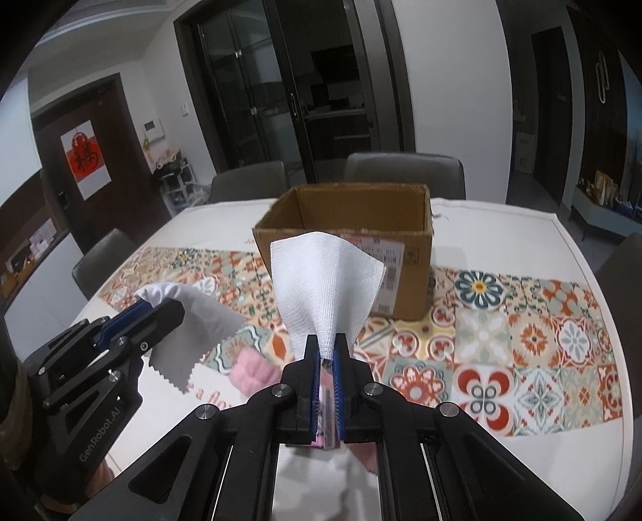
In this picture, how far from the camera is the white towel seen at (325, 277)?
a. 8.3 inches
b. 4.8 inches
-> b
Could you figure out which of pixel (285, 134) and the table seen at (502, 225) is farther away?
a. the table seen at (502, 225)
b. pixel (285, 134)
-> b
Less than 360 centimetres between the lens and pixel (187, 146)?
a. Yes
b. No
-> a
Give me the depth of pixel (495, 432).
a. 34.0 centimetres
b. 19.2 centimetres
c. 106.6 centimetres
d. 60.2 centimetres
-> b
